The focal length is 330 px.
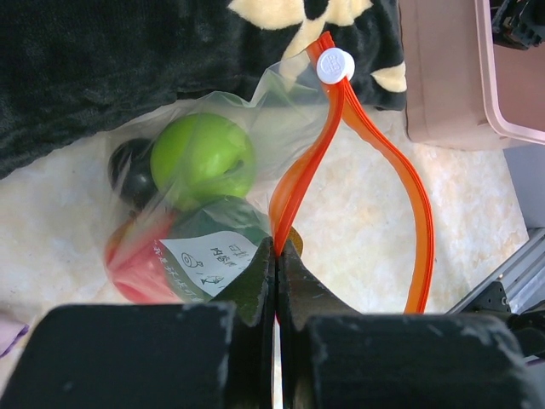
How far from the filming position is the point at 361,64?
36.5cm

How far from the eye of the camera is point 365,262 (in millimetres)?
457

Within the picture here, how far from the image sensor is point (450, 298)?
0.533m

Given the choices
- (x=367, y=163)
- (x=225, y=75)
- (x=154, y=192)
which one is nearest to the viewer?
(x=154, y=192)

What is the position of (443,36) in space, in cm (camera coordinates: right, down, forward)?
(22.8, -23.1, 45.0)

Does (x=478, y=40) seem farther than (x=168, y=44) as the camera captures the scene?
Yes

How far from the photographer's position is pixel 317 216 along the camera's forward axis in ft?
1.395

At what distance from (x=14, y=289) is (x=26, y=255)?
0.094ft

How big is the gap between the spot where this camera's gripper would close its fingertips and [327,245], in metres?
0.288

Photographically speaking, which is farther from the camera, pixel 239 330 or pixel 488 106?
pixel 488 106

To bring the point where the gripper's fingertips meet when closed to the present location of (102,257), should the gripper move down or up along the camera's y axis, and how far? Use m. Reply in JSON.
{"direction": "down", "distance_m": 0.030}

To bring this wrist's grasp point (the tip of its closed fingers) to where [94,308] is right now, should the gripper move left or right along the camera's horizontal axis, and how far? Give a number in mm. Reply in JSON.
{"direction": "left", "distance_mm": 20}

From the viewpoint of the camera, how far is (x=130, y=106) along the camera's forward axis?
0.260m

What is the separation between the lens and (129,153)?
11.55 inches

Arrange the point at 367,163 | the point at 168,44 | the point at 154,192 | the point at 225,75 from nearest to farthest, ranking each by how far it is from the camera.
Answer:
the point at 168,44, the point at 154,192, the point at 225,75, the point at 367,163

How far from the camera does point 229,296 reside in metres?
0.085

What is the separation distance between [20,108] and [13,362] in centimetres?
21.0

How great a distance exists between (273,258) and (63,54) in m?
0.167

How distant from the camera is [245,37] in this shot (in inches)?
9.95

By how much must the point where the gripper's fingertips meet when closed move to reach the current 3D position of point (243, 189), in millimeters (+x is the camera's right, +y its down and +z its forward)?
(-26, -31, 97)

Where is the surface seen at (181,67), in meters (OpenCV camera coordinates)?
(-0.070, -0.101, 0.244)

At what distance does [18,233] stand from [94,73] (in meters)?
0.167

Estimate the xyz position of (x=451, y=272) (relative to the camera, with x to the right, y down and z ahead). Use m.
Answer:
(0.287, 0.110, 0.542)

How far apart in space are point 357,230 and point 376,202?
56 mm

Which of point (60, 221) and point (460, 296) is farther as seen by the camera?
point (460, 296)

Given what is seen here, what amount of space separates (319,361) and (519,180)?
0.802 meters

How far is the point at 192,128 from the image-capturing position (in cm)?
23.9
